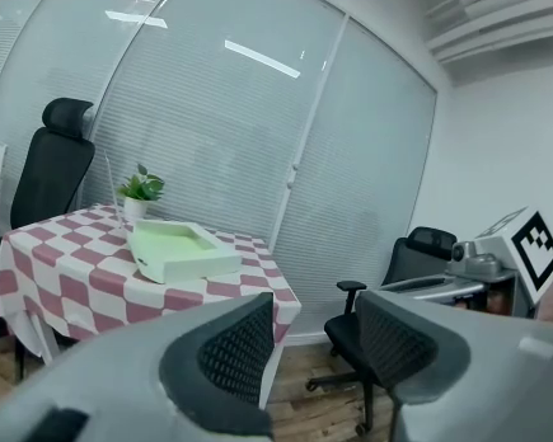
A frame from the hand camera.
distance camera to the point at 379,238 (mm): 1291
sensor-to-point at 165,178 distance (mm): 910
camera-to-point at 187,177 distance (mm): 932
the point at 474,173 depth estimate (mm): 967
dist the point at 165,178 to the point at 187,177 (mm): 109
